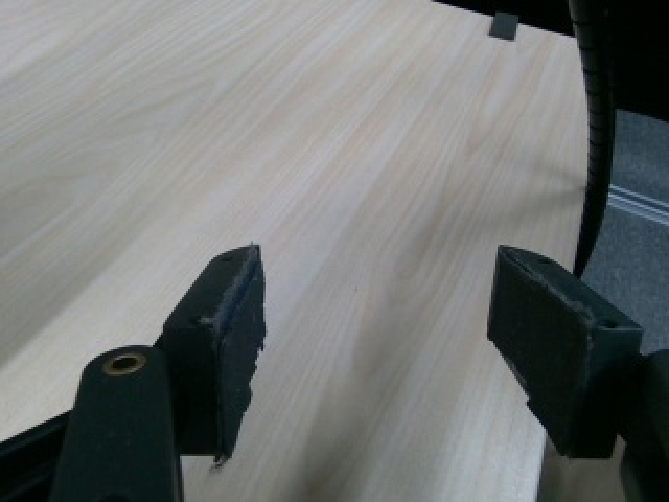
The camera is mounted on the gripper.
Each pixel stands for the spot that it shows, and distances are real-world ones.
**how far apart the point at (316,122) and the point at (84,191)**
13.2 cm.

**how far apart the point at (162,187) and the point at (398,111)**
15.0 cm.

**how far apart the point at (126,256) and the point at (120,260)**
0.3 cm.

